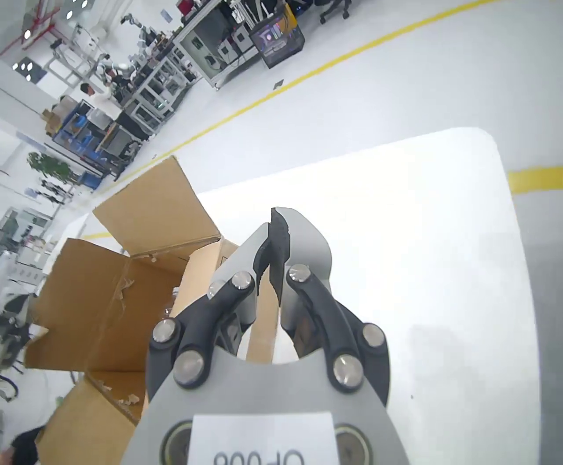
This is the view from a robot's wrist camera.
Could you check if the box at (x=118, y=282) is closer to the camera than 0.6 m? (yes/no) Yes.
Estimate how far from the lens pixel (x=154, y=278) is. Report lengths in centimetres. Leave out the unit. 49.4
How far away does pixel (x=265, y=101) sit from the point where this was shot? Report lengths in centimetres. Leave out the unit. 217.0
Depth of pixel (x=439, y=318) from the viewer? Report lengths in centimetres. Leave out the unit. 23.7
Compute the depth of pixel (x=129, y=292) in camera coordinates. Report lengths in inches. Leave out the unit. 17.7
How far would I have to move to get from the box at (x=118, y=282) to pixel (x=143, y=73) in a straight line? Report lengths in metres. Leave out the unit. 5.526
